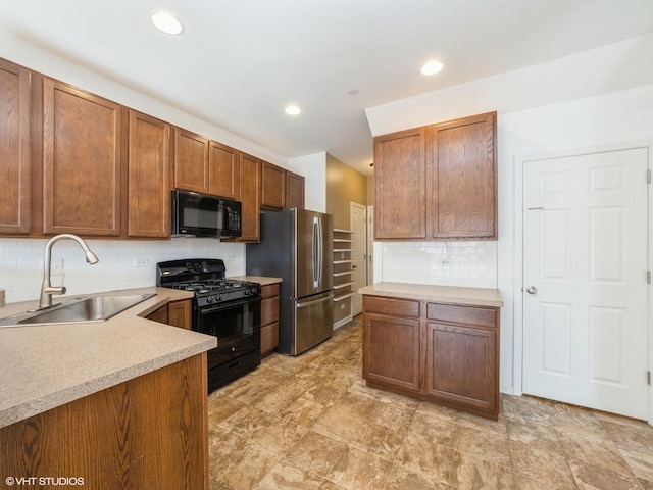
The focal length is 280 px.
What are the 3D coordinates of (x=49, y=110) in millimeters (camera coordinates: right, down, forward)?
(-1830, -886, 1831)

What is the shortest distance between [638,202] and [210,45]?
3309 mm

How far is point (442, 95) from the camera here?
249 centimetres

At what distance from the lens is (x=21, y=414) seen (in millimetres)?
637

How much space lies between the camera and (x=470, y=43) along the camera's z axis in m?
1.90

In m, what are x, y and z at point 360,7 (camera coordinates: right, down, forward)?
(0.20, -1.38, 1.61)

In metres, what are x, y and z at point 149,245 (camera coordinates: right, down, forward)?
(-1.71, 0.00, 2.68)

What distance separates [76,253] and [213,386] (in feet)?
5.13

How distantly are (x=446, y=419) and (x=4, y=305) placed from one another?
3.09m

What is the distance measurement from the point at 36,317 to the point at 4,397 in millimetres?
1133

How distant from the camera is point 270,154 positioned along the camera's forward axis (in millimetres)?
4062

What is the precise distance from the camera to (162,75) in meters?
2.25

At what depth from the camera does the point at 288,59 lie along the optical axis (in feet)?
6.79

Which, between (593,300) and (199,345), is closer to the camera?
(199,345)

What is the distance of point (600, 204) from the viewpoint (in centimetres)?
218

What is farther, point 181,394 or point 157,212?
point 157,212

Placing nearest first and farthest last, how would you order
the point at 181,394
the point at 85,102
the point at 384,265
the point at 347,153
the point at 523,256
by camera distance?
the point at 181,394 < the point at 85,102 < the point at 523,256 < the point at 384,265 < the point at 347,153

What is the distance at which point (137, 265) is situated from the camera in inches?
102

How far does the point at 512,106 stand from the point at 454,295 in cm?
173

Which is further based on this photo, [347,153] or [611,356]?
[347,153]

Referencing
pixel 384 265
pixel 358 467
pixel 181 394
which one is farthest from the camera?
pixel 384 265

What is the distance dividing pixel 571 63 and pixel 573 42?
0.70 ft

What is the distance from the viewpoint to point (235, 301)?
2.67 m
